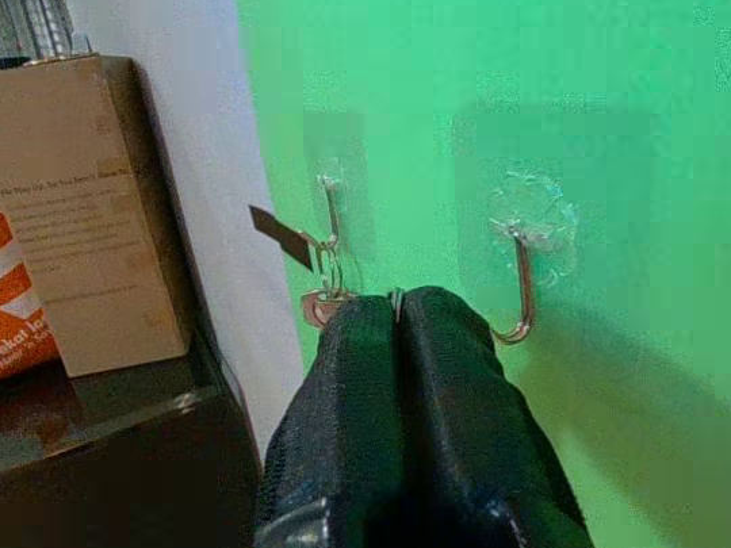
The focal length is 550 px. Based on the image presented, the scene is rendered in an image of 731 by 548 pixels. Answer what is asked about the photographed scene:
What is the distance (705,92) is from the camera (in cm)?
7.5

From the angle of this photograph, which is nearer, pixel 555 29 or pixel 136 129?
pixel 555 29

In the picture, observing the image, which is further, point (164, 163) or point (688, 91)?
point (164, 163)

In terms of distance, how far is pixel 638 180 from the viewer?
8.8 cm

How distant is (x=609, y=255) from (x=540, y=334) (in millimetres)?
26

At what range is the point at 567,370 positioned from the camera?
0.111 meters

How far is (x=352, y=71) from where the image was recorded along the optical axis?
0.528ft

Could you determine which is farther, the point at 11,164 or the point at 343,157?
the point at 11,164

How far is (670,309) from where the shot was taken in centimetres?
8.9

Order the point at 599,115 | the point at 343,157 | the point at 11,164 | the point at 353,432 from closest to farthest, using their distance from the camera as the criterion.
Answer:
the point at 353,432
the point at 599,115
the point at 343,157
the point at 11,164

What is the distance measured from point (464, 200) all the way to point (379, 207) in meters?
0.048

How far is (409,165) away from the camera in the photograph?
5.70 inches

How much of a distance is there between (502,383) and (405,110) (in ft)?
0.285

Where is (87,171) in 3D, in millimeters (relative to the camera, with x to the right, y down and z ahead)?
(-339, -125, 650)

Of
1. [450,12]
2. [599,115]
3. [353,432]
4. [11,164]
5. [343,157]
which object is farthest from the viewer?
[11,164]

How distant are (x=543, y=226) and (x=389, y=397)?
55mm

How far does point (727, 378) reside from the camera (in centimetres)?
8.4

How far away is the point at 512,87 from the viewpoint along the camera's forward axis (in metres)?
0.105

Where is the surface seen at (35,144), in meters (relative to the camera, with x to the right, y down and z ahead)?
(-0.394, -0.155, 0.635)

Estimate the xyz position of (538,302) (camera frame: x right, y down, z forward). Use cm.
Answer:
(3.5, 0.6, 11.3)

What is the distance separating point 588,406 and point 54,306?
2.465 feet

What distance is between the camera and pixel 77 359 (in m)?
0.731
